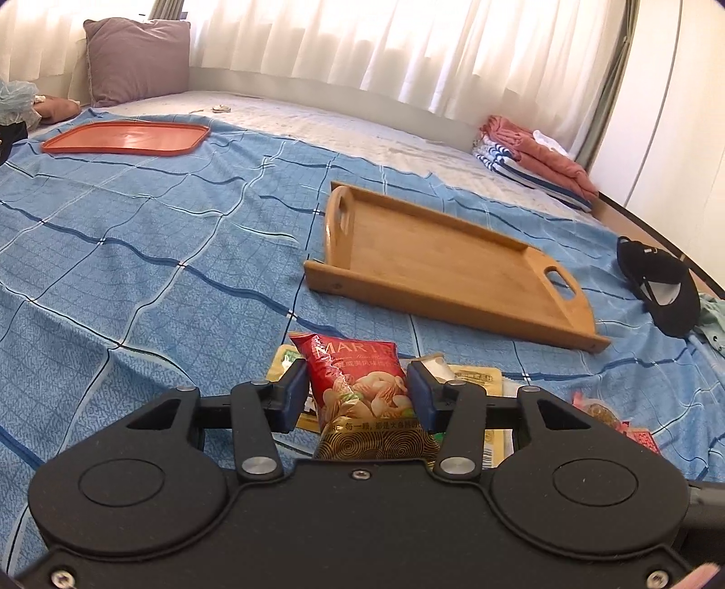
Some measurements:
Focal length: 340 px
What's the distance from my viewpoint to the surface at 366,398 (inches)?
About 5.1 in.

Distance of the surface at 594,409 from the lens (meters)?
I'd estimate 0.237 m.

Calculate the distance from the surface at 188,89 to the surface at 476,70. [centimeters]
145.0 cm or so.

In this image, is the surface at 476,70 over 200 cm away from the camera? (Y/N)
N.

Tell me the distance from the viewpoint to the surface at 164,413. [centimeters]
Roughly 8.0 cm.

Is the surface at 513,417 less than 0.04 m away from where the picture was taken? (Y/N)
N.

